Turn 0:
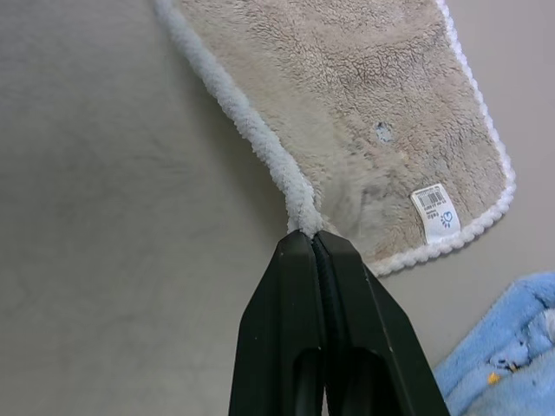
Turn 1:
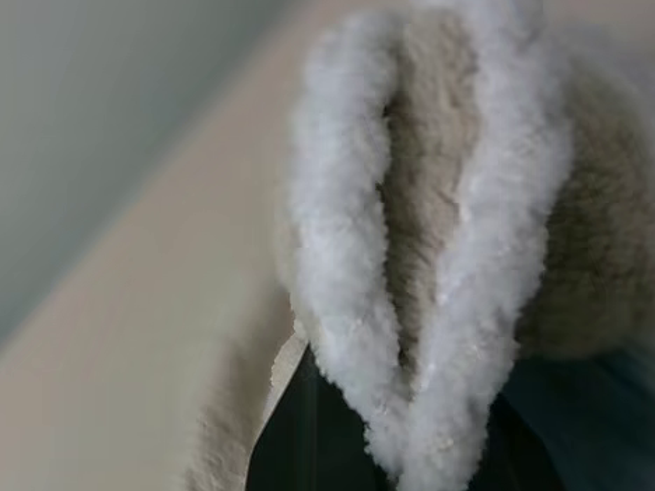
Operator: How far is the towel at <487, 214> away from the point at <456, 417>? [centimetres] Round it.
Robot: about 2 cm
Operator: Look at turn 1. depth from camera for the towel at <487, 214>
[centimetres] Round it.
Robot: about 6 cm
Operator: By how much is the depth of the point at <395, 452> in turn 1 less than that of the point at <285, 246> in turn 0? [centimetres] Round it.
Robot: 2 cm
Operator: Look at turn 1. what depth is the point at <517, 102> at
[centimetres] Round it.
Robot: about 6 cm
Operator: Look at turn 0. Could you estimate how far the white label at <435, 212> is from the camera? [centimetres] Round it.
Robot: about 17 cm
